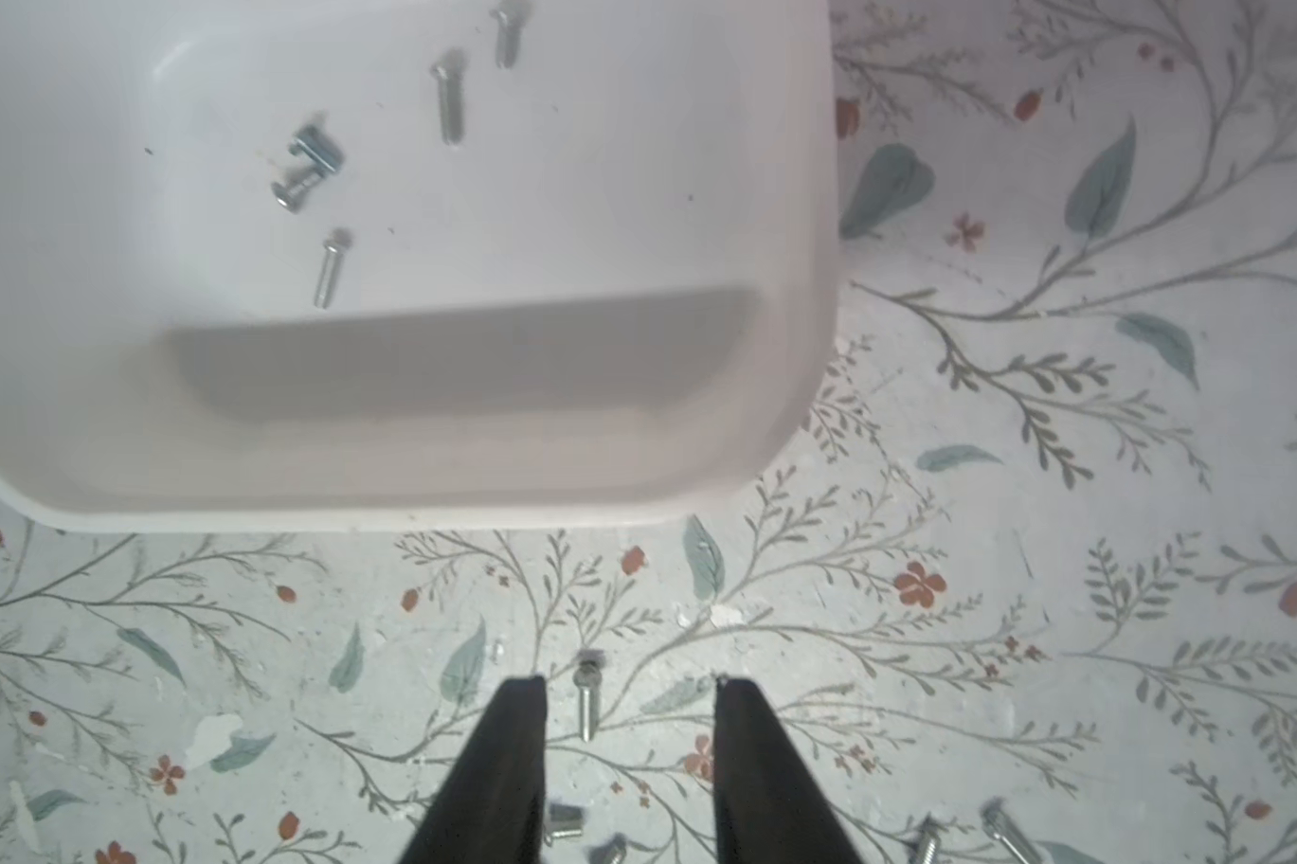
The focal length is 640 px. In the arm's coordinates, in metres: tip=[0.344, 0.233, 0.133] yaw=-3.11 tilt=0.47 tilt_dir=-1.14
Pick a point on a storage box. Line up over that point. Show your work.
Storage box: at (19, 243)
Where the gripper would land: (699, 509)
Offset right in the image ≈ -0.206 m
Offset up in the image ≈ 0.079 m
Image right, in the arm's axes = (cos(yaw), sin(yaw)) = (cos(-3.11), sin(-3.11)) = (-1.000, -0.032)
Image up, in the arm's axes = (-sin(yaw), cos(yaw)) = (0.032, -1.000)
Move = offset right × image right + offset up × image up = -0.206 × (-1.000, -0.032) + 0.079 × (0.032, -1.000) = (0.209, -0.072) m
New position = tip + move = (0.344, 0.233) + (0.209, -0.072) = (0.553, 0.161) m
Distance to move = √(0.209² + (-0.072)²) = 0.221 m
Lined up before the move (within 0.02 m)? 0.221 ≥ 0.02, so no
